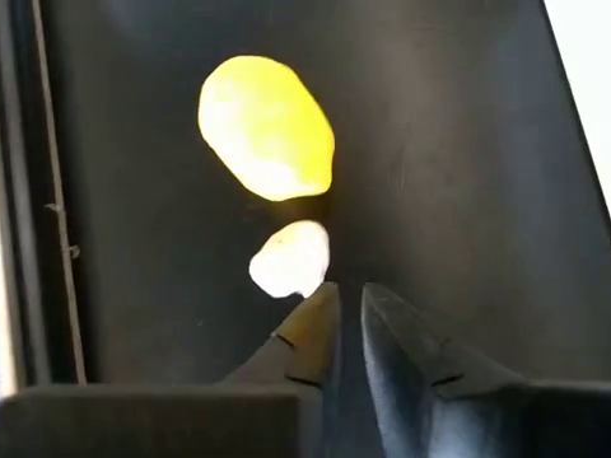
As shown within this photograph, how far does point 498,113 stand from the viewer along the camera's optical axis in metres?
0.18

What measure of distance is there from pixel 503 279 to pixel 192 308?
0.14 metres

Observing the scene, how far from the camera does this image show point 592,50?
0.567 ft

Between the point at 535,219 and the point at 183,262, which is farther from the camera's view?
the point at 183,262

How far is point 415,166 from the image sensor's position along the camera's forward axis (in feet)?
0.61

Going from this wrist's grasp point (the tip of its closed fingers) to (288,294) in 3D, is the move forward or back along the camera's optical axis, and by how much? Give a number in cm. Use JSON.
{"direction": "forward", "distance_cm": 6.6}

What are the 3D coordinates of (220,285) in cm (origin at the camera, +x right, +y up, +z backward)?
(-4.1, -2.7, -20.0)

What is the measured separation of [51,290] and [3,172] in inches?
2.46

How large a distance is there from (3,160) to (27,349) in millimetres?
92

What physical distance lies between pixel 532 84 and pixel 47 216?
23.8 centimetres

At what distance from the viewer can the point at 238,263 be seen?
199 mm

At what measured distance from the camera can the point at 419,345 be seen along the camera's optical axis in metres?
0.07

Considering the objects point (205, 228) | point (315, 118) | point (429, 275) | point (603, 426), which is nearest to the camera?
point (603, 426)

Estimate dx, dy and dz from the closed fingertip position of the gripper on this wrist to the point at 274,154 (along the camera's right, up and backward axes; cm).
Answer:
(-2.5, 4.9, -5.1)

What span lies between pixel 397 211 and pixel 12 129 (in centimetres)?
19.3

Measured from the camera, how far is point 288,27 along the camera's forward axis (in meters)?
0.20

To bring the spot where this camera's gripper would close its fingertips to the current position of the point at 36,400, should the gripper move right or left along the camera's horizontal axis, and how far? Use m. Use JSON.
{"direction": "left", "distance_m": 0.036}

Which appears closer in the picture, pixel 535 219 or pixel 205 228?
pixel 535 219

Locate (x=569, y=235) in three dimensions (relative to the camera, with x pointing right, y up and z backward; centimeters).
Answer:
(11.3, -0.3, -17.3)

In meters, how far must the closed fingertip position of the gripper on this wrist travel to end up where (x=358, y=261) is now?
0.08

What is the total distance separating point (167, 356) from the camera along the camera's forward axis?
20.2 centimetres

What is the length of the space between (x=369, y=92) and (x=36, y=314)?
0.19 meters

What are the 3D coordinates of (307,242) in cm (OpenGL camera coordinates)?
(0.1, -0.6, -17.2)

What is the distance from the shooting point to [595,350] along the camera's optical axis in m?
0.17

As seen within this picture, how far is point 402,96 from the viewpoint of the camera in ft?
0.62

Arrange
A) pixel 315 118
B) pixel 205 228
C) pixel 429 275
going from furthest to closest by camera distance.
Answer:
1. pixel 205 228
2. pixel 429 275
3. pixel 315 118
